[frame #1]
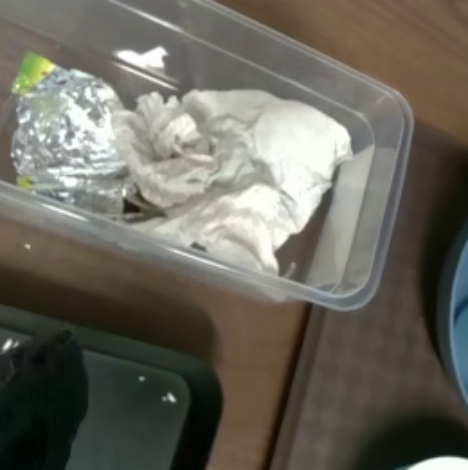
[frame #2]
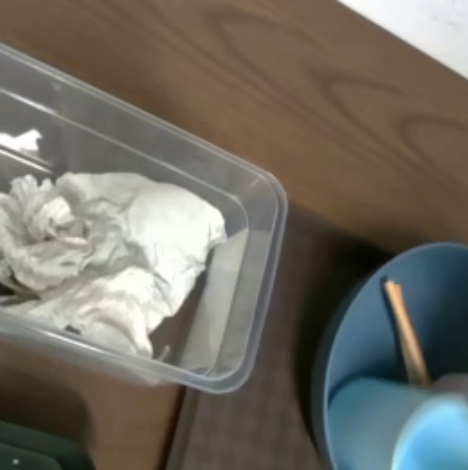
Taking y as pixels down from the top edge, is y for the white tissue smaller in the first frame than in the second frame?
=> Yes.
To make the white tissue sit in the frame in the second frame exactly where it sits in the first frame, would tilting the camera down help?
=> Yes.
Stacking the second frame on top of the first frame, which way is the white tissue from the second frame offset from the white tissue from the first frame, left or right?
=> Left.
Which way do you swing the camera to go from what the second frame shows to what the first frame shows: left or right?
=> Left.
